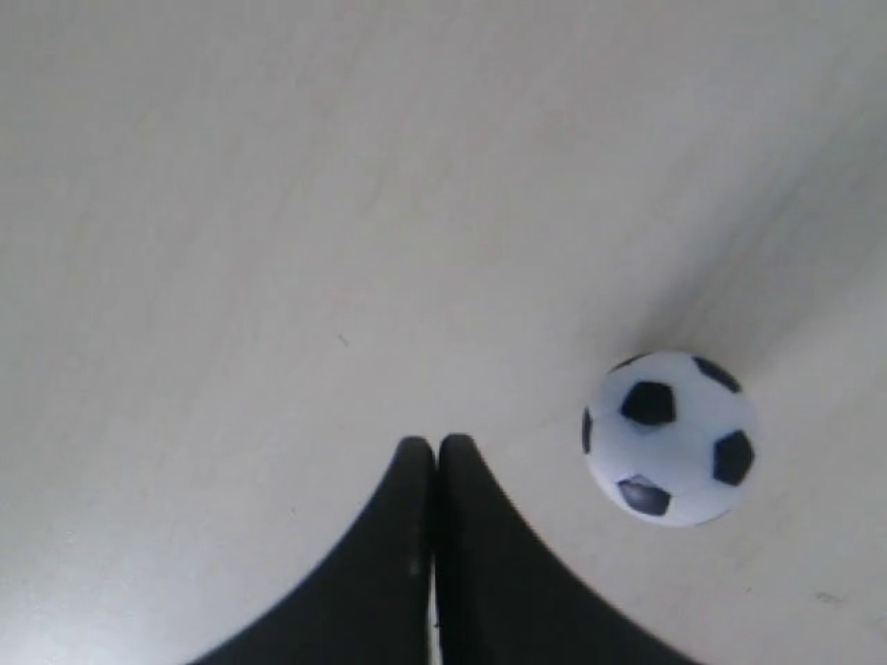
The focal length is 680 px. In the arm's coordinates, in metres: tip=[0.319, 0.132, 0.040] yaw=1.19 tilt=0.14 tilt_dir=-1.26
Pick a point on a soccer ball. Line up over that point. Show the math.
Soccer ball: pixel (670, 438)
Spot straight below the gripper: (458, 354)
Gap right in the picture ≈ 0.043 m
Gap up in the picture ≈ 0.004 m
Picture right, in the arm's axes = (cos(yaw), sin(yaw)) = (cos(1.19), sin(1.19)) = (0.372, 0.928)
Picture up, in the arm's axes = (-sin(yaw), cos(yaw)) = (-0.928, 0.372)
Move = gap right × picture right + gap up × picture up = 0.043 × (0.372, 0.928) + 0.004 × (-0.928, 0.372) = (0.012, 0.041) m
New position = tip + move = (0.319, 0.132) + (0.012, 0.041) = (0.331, 0.173) m
Distance to move = √(0.012² + 0.041²) = 0.043 m
Lined up before the move (within 0.02 m)? 0.043 ≥ 0.02, so no
